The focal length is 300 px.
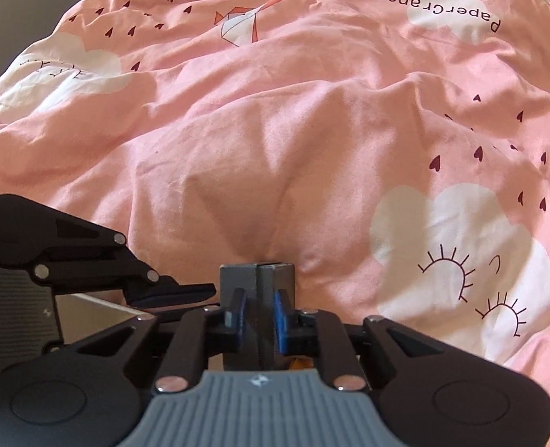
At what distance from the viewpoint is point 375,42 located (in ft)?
0.952

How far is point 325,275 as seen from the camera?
0.217 m

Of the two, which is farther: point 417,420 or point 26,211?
point 26,211

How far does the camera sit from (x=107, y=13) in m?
0.305

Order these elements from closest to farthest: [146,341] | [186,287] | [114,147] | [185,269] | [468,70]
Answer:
[146,341] < [186,287] < [185,269] < [114,147] < [468,70]

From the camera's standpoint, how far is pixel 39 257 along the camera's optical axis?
10.9cm

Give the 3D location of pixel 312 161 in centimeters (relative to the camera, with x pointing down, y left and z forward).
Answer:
(-4.6, -2.8, 22.2)

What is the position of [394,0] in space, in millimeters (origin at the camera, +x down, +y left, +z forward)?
(-323, -179, 329)

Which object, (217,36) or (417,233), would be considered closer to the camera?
(417,233)

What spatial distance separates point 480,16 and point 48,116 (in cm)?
53.7

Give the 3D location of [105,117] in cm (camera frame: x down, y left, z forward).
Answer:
(-10.4, 16.4, 25.0)

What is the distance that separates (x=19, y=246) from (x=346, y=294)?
0.684ft

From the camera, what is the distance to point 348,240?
21.8cm

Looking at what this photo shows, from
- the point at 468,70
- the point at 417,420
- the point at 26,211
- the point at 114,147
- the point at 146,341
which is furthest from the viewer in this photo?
the point at 468,70

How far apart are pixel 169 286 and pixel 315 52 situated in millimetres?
242

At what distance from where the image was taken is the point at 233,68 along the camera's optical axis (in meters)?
0.255

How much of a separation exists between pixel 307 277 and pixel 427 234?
0.346ft

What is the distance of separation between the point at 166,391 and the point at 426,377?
5.5cm

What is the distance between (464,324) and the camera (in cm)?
21.9

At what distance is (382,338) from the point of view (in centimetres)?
7.9

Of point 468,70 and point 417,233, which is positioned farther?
point 468,70

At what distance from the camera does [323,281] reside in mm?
217
